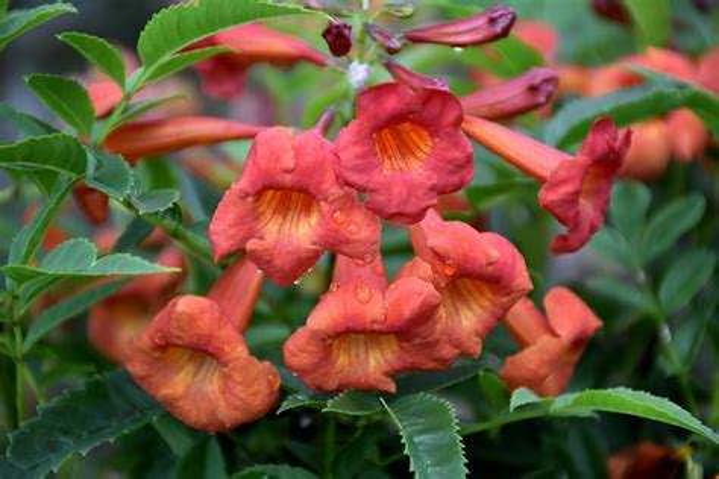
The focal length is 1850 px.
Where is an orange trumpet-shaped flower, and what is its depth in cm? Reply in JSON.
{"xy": [207, 358], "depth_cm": 54.5}
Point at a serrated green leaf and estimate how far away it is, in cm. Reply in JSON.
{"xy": [82, 264], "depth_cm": 50.2}
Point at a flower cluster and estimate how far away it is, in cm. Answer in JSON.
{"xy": [346, 225], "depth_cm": 51.4}
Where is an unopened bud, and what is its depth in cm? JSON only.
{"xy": [513, 96], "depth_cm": 57.7}
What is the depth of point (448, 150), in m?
0.519
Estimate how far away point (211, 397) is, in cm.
53.6
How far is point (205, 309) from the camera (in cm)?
52.6
